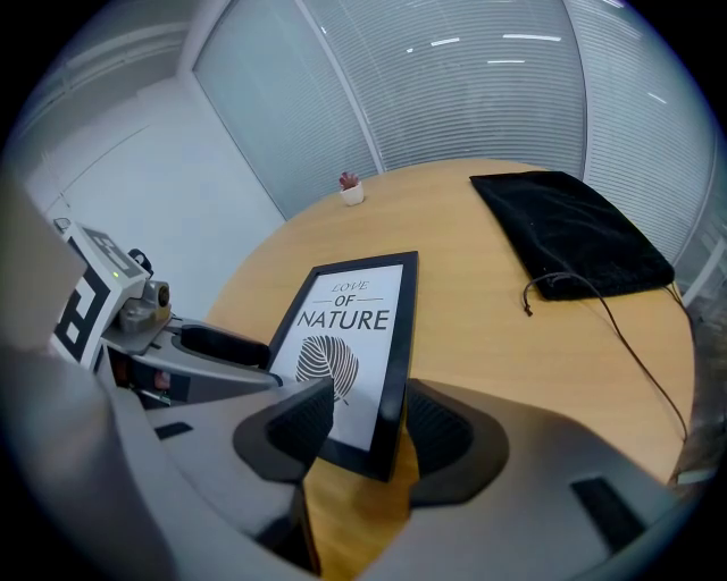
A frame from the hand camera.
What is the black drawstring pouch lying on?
The pouch is lying on the wooden table.
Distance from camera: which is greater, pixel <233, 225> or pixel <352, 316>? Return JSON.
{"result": "pixel <233, 225>"}
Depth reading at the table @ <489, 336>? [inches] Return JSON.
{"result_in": 4.5}
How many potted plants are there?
Just one
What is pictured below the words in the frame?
A striped black and white leaf is pictured there.
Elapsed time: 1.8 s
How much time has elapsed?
1.8 s have elapsed.
